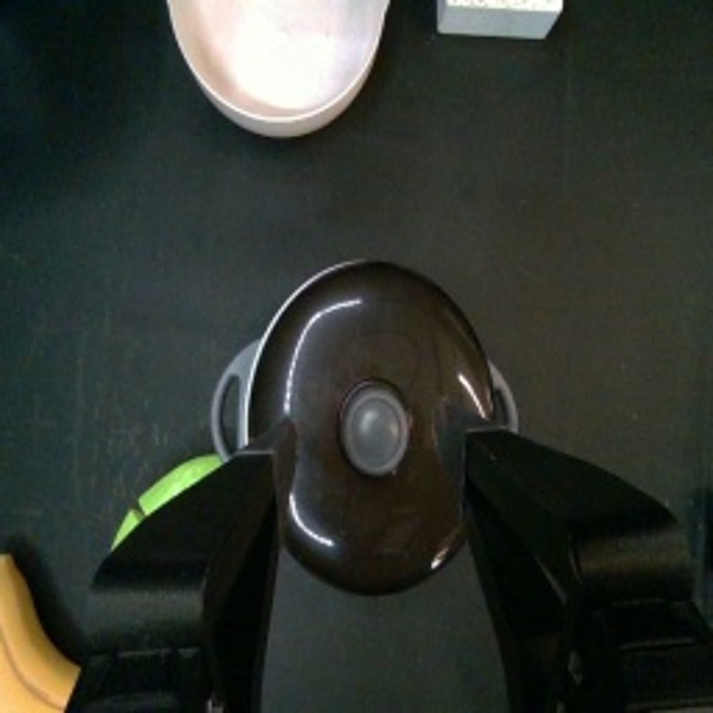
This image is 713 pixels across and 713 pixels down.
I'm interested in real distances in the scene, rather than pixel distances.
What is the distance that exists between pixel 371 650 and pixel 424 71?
0.269m

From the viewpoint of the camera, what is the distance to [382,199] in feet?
0.876

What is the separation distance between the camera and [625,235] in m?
0.278

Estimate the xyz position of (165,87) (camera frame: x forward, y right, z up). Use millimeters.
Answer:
(259, -115, 122)

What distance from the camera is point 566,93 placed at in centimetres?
27.7

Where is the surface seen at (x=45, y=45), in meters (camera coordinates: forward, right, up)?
(0.255, -0.183, 0.139)

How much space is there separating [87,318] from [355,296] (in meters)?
0.167

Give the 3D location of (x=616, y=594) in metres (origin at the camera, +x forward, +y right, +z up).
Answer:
(0.071, 0.043, -0.029)

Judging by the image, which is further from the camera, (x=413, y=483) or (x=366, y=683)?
(x=366, y=683)

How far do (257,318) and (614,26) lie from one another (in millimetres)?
269

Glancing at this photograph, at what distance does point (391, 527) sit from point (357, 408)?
45 mm

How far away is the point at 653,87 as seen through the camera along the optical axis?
0.922 ft

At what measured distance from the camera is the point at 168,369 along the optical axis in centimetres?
25.5

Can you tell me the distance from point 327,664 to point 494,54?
0.301 meters

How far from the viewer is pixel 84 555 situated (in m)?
0.249

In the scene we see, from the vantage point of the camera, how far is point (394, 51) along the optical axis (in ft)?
0.887

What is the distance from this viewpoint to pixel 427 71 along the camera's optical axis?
0.890 feet

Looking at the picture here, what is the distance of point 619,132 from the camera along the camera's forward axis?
0.279 metres

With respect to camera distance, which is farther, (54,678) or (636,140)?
(636,140)

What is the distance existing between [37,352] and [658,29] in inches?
16.31
